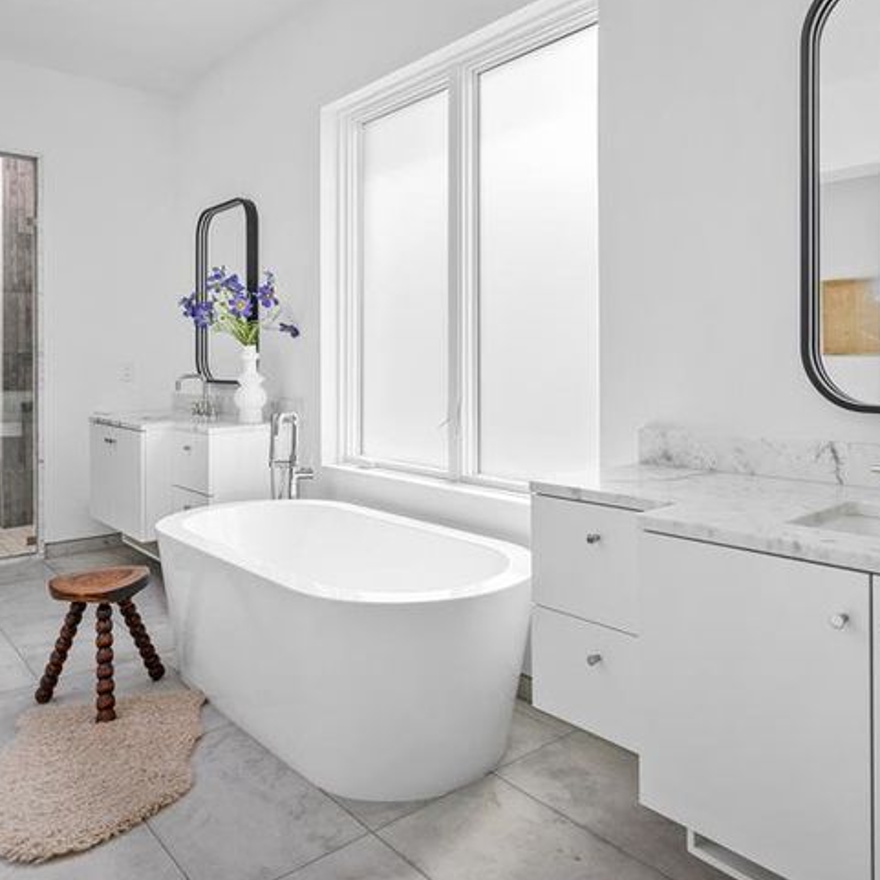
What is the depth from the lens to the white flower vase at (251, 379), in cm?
384.0
